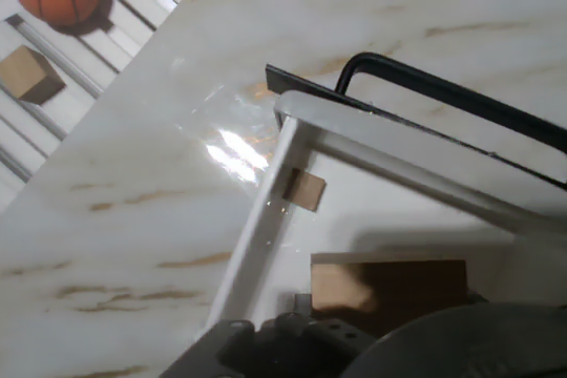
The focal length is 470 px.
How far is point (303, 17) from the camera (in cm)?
38.4
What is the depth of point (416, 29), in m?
0.384
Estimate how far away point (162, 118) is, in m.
0.387
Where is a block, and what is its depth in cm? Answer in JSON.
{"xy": [26, 72], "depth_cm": 35.9}
